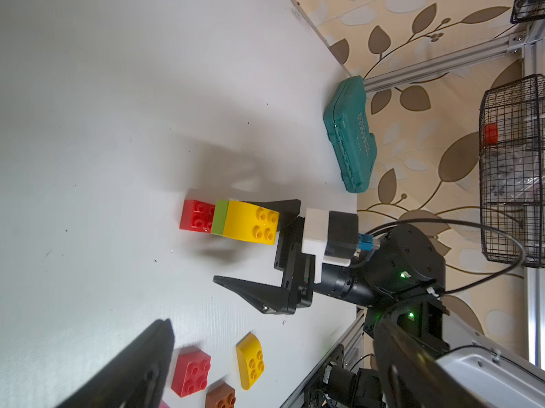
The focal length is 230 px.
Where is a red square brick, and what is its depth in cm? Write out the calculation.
Pixel: (196, 214)
Edges: (195, 231), (200, 201)
Apparent size = √((200 − 195)² + (231 − 201)²) = 30 px
True size ≈ 3.2 cm
Distance from the camera = focal length × true size ÷ apparent size = 230 × 3.2 ÷ 30 = 24.5 cm
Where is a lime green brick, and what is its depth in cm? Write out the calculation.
Pixel: (220, 216)
Edges: (216, 234), (223, 200)
Apparent size = √((223 − 216)² + (234 − 200)²) = 35 px
True size ≈ 3.3 cm
Distance from the camera = focal length × true size ÷ apparent size = 230 × 3.3 ÷ 35 = 21.7 cm
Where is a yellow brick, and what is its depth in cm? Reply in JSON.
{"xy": [251, 225], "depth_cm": 21.9}
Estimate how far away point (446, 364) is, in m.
0.235
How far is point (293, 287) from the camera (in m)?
0.236
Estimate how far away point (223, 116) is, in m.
0.308
